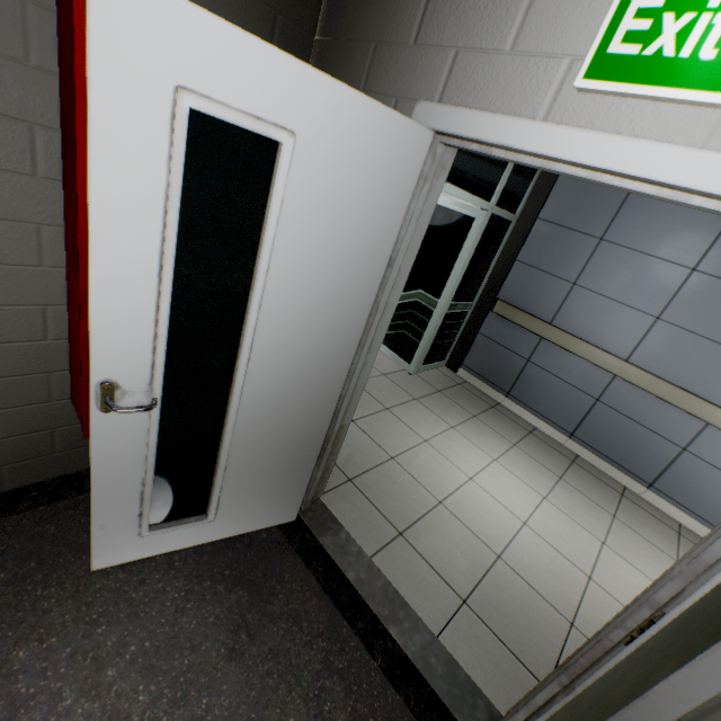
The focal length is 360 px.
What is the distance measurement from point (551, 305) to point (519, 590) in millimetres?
2983

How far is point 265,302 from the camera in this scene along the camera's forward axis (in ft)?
4.29

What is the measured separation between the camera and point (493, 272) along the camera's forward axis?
444 centimetres

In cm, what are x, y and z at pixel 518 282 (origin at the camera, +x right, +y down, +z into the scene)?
(188, -93, 428)

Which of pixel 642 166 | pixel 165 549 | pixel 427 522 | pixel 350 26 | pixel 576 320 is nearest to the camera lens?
pixel 642 166

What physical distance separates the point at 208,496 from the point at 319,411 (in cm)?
67

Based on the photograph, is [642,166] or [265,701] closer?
[642,166]

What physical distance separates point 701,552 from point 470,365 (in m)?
3.90

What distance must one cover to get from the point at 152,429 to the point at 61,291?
0.74 meters

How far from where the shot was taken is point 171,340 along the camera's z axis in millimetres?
1246

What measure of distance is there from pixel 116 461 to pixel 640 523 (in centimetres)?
412

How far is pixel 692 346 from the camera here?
10.9 feet

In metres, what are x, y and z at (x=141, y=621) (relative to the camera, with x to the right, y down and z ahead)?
(-0.92, 1.10, 1.51)

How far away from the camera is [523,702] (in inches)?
55.7

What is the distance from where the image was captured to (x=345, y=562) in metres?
2.04

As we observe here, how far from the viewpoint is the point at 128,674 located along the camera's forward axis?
136 centimetres

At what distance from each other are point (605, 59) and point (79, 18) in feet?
4.61

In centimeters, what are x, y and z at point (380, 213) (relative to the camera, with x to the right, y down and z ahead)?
(7, -54, 134)

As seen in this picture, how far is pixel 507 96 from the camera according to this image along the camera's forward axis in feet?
3.73

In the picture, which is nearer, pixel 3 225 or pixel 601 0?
pixel 601 0

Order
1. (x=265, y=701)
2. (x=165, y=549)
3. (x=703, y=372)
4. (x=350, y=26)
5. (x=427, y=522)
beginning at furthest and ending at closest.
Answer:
(x=703, y=372), (x=427, y=522), (x=165, y=549), (x=350, y=26), (x=265, y=701)

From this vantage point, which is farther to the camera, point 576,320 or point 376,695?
point 576,320

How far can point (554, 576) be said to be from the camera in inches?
95.9
